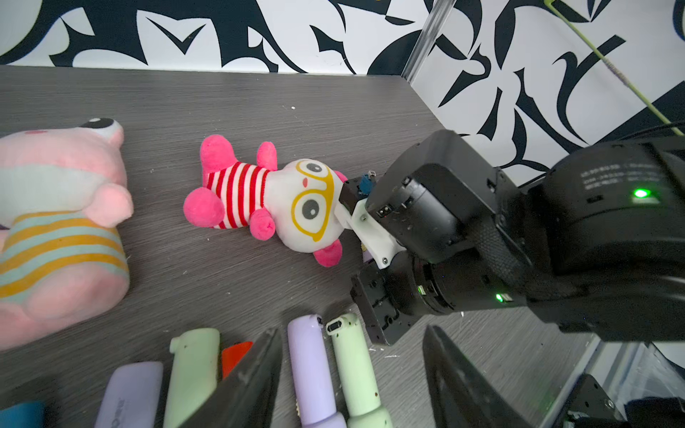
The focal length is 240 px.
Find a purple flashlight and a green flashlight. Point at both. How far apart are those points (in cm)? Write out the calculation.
Purple flashlight: at (309, 370), depth ≈ 23.3 cm
Green flashlight: at (354, 370), depth ≈ 25.2 cm
Gap in the image plane ≈ 4.6 cm
Depth gap = 25.2 - 23.3 = 1.9 cm
Straight-line distance = √(gap in the image plane² + depth gap²) = √(4.6² + 1.9²) = 5.0 cm
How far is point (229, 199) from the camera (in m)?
0.275
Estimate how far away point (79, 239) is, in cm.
20.3
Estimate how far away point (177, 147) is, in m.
0.355
